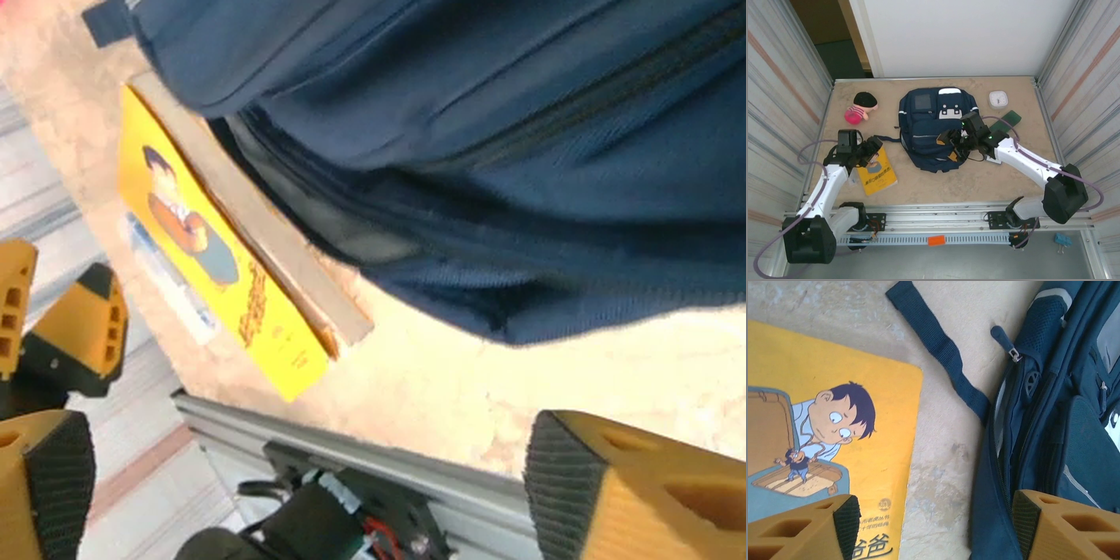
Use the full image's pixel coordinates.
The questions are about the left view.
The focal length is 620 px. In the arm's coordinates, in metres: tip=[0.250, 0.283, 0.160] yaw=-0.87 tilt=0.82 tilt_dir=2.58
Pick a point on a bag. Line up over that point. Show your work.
Bag: pixel (484, 44)
Spot straight below the gripper: (693, 100)
Offset right in the image ≈ -0.037 m
Offset up in the image ≈ 0.021 m
Image right, in the arm's axes = (cos(yaw), sin(yaw)) = (cos(-0.87), sin(-0.87)) = (0.645, -0.764)
Image up, in the arm's axes = (-sin(yaw), cos(yaw)) = (0.764, 0.645)
Move = offset right * image right + offset up * image up = -0.037 * (0.645, -0.764) + 0.021 * (0.764, 0.645) = (-0.008, 0.042) m
New position = tip + move = (0.250, 0.283) + (-0.008, 0.042) = (0.242, 0.325) m
Length of the move = sqrt((-0.008)^2 + 0.042^2) = 0.043 m
Lined up before the move (within 0.02 m)? 0.043 >= 0.02, so no
